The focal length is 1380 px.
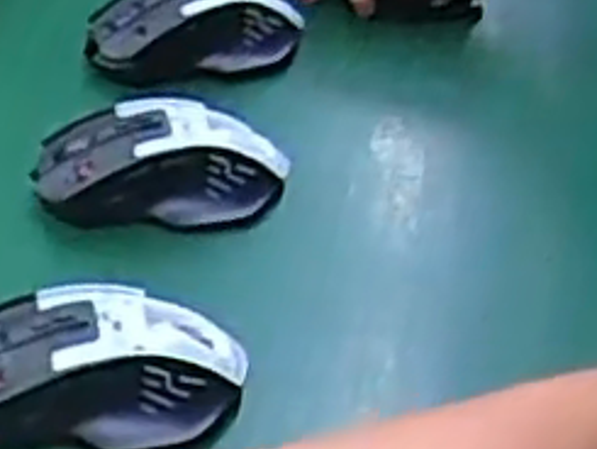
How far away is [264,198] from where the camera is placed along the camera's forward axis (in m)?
0.634

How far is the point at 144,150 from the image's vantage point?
24.59 inches

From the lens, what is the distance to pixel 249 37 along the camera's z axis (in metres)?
0.737

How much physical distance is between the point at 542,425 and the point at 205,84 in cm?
47.7

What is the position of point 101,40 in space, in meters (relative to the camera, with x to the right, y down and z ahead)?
(-0.106, -0.099, 0.742)

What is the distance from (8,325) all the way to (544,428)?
0.272 metres

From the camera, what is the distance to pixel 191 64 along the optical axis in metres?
0.738

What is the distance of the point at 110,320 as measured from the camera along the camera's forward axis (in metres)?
0.516

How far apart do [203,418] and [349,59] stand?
326 millimetres

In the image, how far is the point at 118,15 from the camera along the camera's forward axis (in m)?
0.744

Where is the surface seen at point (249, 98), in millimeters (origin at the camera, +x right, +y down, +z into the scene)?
(-27, -67, 747)

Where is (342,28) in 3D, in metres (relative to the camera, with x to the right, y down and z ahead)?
(0.023, -0.109, 0.797)

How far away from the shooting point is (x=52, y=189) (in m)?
0.636

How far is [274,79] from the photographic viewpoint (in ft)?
2.464

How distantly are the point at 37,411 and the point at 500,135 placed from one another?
383mm

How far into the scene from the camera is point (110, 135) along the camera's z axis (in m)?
0.636
